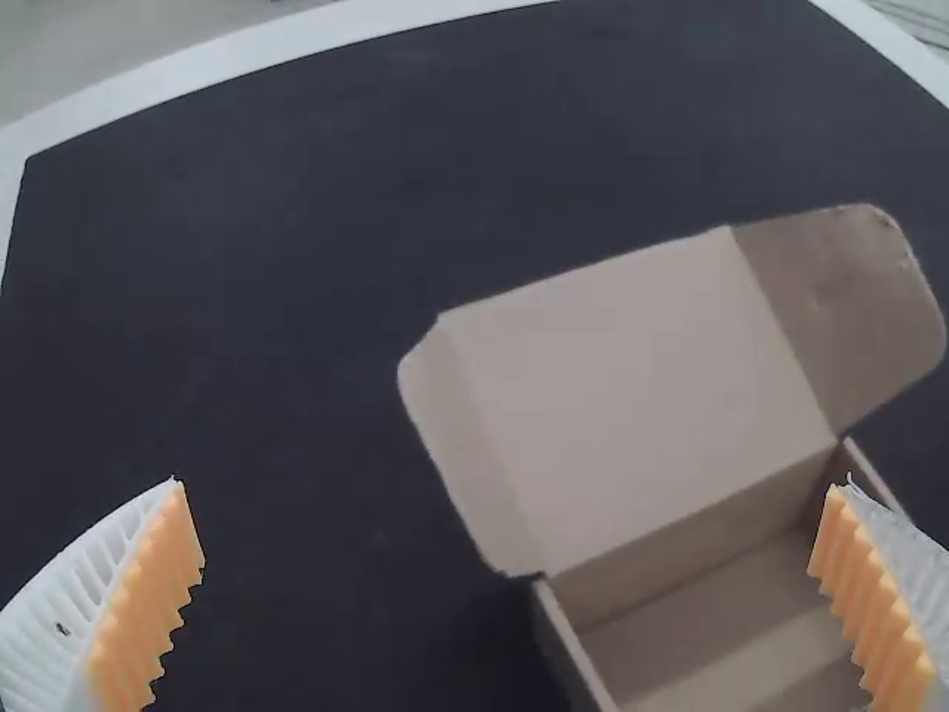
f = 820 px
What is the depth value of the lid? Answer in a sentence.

Looking through the camera, the lid is about 36.8 centimetres away.

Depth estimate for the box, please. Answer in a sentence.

The z-distance from the camera to the box is 36.9 centimetres.

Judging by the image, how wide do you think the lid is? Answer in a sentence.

The width across the lid works out to 12.5 centimetres.

